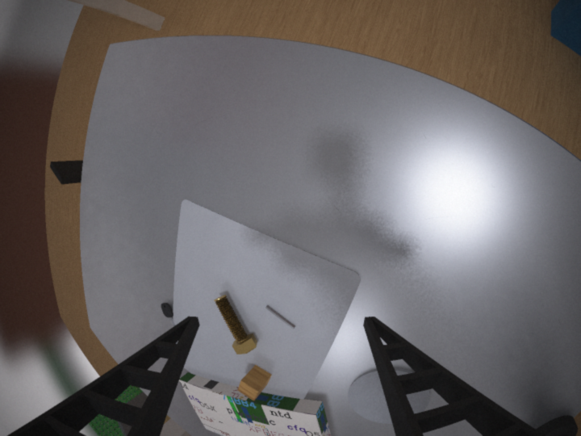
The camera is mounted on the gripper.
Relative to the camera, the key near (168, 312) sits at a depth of 334 mm.
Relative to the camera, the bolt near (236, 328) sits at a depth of 261 mm.
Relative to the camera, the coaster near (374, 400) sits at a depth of 220 mm.
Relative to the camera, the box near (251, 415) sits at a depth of 274 mm.
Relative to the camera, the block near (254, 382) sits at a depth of 254 mm.
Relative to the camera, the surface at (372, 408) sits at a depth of 222 mm.
